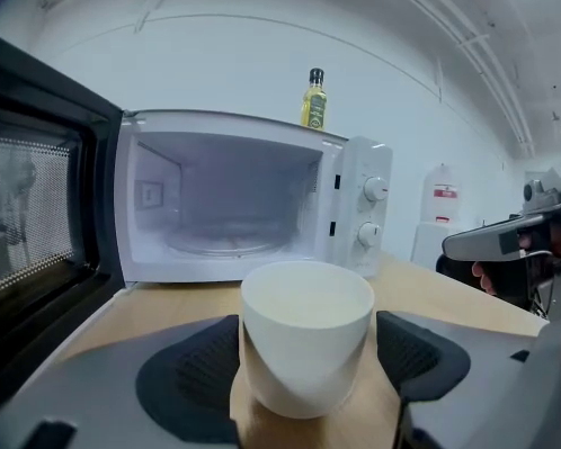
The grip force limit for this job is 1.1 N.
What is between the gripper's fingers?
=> A white cup
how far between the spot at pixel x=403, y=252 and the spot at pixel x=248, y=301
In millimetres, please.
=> 1526
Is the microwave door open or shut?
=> The microwave door is open.
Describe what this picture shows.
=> A gripper has a white cup between its black-tipped fingers in front of an open, empty white microwave on a wooden surface, with a bottle of yellow liquid on top of the microwave.
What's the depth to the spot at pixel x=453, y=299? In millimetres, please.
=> 190
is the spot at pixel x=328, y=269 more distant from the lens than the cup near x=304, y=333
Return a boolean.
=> true
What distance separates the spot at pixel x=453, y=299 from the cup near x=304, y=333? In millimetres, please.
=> 337
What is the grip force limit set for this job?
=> 1.1 N
